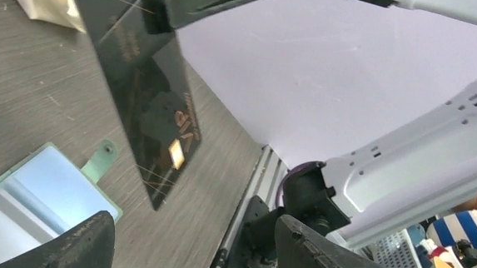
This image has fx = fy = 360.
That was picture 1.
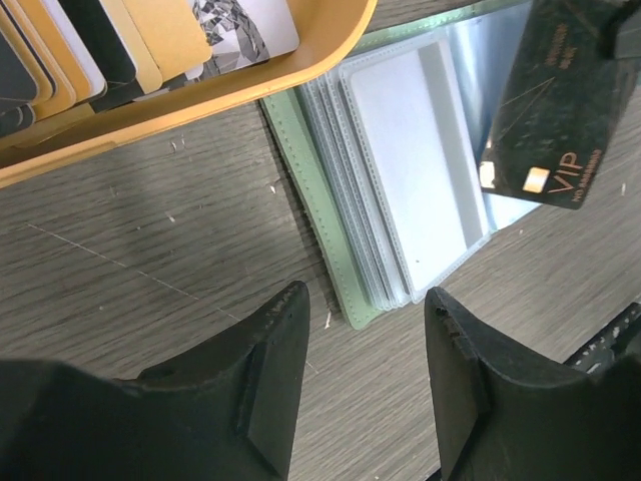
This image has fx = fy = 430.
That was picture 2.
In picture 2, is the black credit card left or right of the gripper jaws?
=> Right
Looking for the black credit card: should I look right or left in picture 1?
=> Left
